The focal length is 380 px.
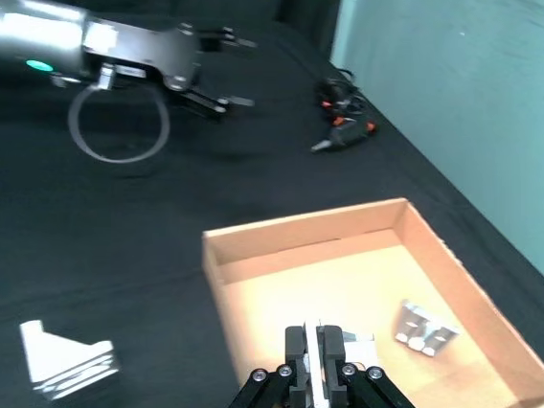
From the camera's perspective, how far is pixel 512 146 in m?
0.667

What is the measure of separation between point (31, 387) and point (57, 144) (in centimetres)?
25.4

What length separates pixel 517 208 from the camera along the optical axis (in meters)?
0.677

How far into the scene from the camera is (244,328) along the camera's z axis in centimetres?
29.0

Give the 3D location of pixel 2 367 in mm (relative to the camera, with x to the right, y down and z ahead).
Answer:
(-172, 105, 245)

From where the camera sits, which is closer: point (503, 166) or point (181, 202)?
point (181, 202)

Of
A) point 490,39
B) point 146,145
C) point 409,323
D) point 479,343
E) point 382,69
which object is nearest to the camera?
point 409,323

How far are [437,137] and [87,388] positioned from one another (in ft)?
2.672

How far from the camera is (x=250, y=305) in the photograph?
0.999 feet

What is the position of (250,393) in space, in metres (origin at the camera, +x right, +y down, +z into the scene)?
(-0.007, 0.063, 0.125)

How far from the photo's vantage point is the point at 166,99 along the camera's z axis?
34.6 cm

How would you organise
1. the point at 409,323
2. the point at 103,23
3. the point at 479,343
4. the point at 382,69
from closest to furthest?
the point at 409,323
the point at 479,343
the point at 103,23
the point at 382,69

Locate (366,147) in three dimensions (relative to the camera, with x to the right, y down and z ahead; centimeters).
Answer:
(12.6, -7.6, 50.0)

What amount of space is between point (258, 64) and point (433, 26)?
443 millimetres

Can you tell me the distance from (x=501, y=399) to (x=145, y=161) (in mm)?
388

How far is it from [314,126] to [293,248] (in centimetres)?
22.2

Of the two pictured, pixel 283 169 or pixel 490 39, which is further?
pixel 490 39

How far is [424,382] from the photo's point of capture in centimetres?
27.9

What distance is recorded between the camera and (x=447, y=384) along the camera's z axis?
11.06 inches

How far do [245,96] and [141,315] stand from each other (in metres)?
0.356

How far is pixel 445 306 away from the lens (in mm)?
333

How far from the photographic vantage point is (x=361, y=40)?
1.040 m

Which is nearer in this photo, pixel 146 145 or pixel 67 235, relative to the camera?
pixel 67 235
